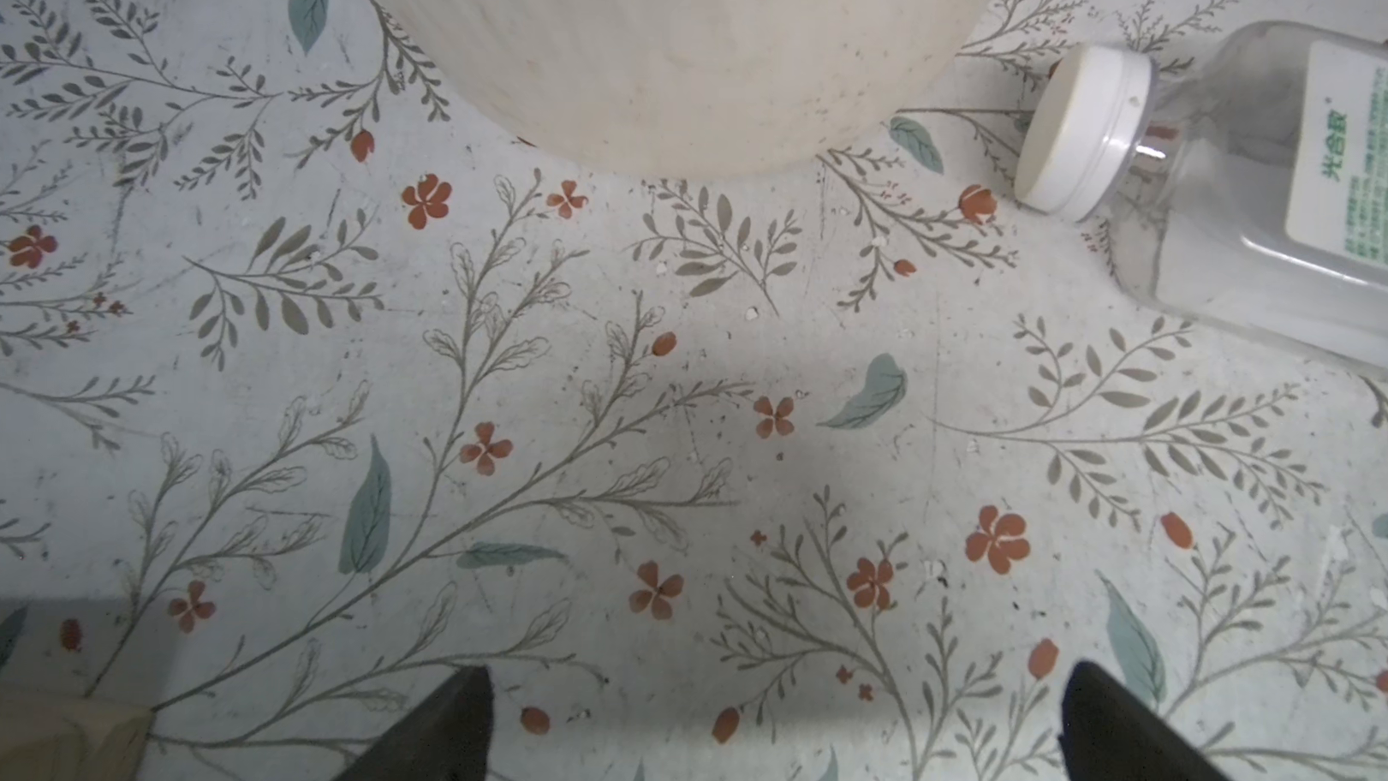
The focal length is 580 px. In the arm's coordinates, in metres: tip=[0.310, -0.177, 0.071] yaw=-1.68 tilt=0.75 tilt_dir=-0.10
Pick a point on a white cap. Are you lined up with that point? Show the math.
White cap: at (1095, 103)
Spot straight below the gripper: (775, 637)
Gap right in the picture ≈ 0.079 m
Gap up in the picture ≈ 0.117 m
Picture right, in the arm's axes = (cos(yaw), sin(yaw)) = (cos(-1.68), sin(-1.68)) = (-0.109, -0.994)
Picture up, in the arm's axes = (-sin(yaw), cos(yaw)) = (0.994, -0.109)
Move = gap right × picture right + gap up × picture up = 0.079 × (-0.109, -0.994) + 0.117 × (0.994, -0.109) = (0.108, -0.091) m
New position = tip + move = (0.310, -0.177) + (0.108, -0.091) = (0.418, -0.268) m
Length of the move = √(0.108² + (-0.091)²) = 0.141 m
Lined up (within 0.02 m)? 0.141 ≥ 0.02, so no
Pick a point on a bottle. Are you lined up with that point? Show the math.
Bottle: at (1347, 203)
Spot straight below the gripper: (775, 637)
Gap right in the picture ≈ 0.132 m
Gap up in the picture ≈ 0.091 m
Picture right, in the arm's axes = (cos(yaw), sin(yaw)) = (cos(-1.68), sin(-1.68)) = (-0.109, -0.994)
Picture up, in the arm's axes = (-sin(yaw), cos(yaw)) = (0.994, -0.109)
Move = gap right × picture right + gap up × picture up = 0.132 × (-0.109, -0.994) + 0.091 × (0.994, -0.109) = (0.076, -0.141) m
New position = tip + move = (0.310, -0.177) + (0.076, -0.141) = (0.386, -0.318) m
Length of the move = √(0.076² + (-0.141)²) = 0.160 m
Lined up (within 0.02 m)? 0.160 ≥ 0.02, so no
